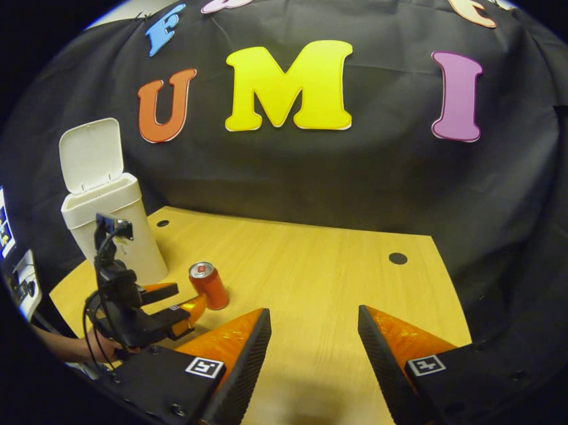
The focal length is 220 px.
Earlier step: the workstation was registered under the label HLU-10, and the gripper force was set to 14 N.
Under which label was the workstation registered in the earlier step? HLU-10
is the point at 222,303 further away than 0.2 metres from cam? yes
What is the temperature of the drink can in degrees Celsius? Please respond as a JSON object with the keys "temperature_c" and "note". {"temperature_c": null, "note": "The temperature of the can cannot be determined from a photograph."}
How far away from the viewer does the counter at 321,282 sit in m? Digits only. 0.476
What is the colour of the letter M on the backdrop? Yellow
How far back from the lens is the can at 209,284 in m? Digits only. 0.368
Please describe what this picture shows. A wide-angle view from a gripper shows a wooden table with a red can, an open white bin and a second gripper, in front of a black backdrop decorated with colourful letters.
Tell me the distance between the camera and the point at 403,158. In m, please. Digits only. 0.493
